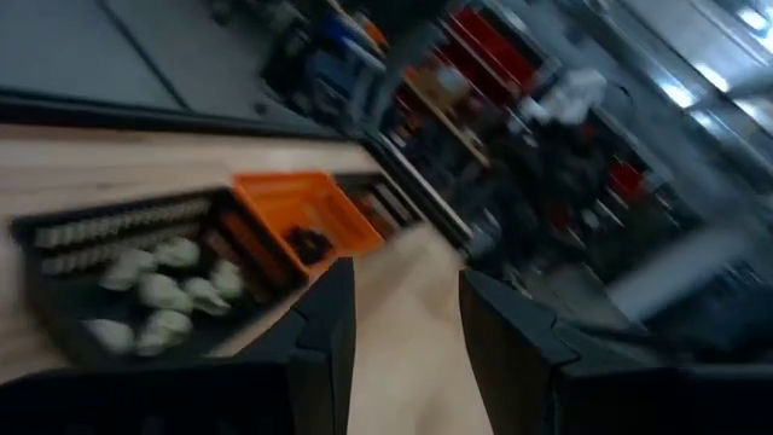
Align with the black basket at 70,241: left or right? left
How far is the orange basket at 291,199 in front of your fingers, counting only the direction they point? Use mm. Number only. 343
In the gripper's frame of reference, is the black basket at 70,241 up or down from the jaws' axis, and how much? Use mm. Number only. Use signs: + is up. -33
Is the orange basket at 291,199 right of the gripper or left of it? left
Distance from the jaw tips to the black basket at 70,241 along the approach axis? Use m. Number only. 0.113
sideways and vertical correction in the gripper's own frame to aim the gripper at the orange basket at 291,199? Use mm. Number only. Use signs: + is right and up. [-126, -78]
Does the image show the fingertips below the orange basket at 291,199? yes
